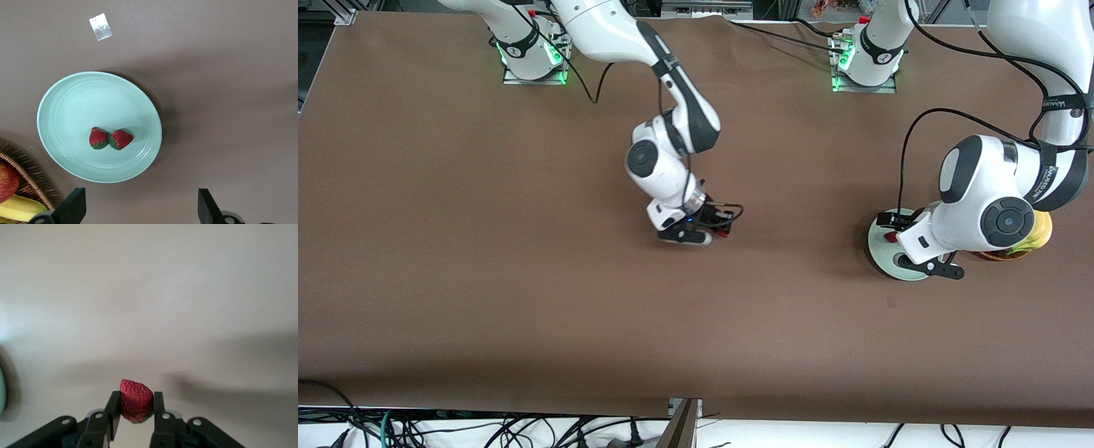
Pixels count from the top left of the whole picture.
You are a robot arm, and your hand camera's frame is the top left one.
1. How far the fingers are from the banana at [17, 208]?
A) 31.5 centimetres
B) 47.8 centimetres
A
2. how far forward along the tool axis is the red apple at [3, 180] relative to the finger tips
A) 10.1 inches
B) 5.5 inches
B
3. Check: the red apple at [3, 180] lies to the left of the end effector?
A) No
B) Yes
B
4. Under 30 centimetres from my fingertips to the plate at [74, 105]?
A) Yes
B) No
A
